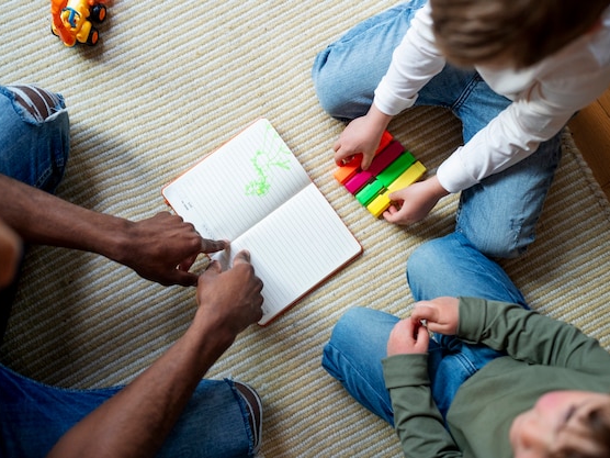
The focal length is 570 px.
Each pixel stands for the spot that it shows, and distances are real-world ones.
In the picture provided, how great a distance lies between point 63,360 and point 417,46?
76 centimetres

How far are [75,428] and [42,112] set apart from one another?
48cm

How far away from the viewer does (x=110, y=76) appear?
1.00m

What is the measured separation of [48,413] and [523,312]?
67 centimetres

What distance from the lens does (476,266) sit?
2.95 feet

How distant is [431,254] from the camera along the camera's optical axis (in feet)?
2.98

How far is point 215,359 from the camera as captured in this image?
794mm

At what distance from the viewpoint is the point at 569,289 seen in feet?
3.20

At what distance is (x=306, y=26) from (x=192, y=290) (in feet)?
1.65

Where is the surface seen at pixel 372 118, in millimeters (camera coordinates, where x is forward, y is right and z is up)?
(907, 108, 177)

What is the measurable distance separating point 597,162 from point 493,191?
26 centimetres

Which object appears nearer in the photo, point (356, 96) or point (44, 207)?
point (44, 207)

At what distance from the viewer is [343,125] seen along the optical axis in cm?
100

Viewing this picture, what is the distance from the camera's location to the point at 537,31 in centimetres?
54

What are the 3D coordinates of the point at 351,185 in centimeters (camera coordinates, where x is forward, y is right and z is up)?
(96, 8, 7)

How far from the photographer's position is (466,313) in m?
0.80

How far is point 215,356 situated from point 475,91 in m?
0.56

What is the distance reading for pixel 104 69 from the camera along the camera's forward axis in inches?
39.6

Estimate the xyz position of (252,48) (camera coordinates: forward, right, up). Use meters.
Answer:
(1.00, -0.09, 0.32)

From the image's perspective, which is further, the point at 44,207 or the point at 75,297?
the point at 75,297

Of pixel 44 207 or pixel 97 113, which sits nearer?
pixel 44 207
